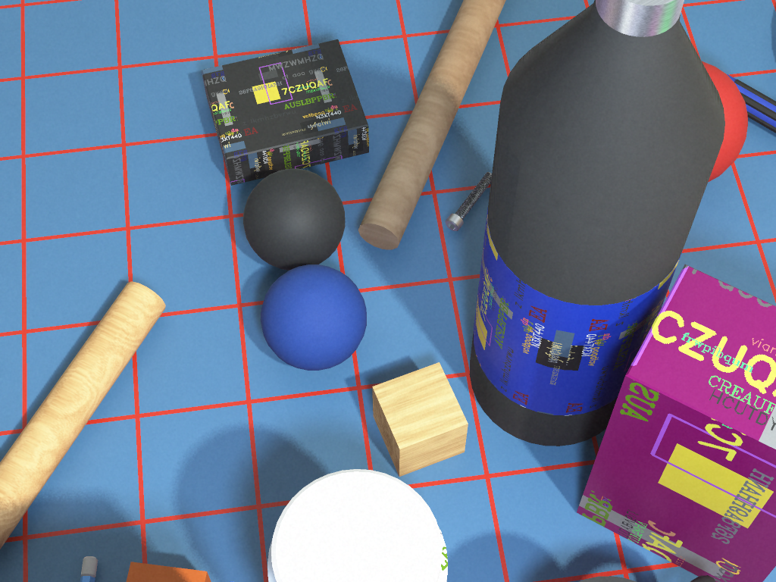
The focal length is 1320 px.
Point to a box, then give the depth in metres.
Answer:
[286,111], 0.772 metres

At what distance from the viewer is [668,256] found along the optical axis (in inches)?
21.57

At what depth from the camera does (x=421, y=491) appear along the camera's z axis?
0.686 metres

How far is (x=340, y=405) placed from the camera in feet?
2.330

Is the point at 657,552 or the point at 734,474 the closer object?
the point at 734,474

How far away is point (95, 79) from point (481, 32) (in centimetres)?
24.1

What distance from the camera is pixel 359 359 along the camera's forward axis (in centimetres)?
72.4

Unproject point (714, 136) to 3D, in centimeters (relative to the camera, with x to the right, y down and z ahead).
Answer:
(12.5, -5.9, 50.3)

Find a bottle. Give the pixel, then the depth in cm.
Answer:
[588,214], 50.3 cm

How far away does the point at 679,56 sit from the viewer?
0.472 meters

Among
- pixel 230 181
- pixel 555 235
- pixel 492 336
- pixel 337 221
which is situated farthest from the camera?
pixel 230 181

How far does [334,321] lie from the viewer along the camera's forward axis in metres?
0.679

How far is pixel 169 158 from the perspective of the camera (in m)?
0.790

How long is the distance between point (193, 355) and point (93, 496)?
3.71 inches

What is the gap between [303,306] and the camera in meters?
0.677

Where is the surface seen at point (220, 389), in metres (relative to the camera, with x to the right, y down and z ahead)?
(-0.091, 0.054, 0.715)

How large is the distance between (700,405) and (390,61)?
372 millimetres

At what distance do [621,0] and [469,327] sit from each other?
0.314 metres

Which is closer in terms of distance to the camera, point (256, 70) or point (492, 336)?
point (492, 336)
